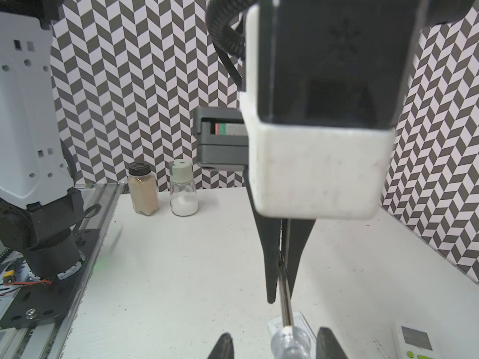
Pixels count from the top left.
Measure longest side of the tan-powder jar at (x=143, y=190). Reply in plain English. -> Judging from the image, the tan-powder jar at (x=143, y=190) is about 114 mm long.
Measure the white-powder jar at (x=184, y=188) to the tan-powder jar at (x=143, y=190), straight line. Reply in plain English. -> As the crow flies, the white-powder jar at (x=184, y=188) to the tan-powder jar at (x=143, y=190) is 90 mm.
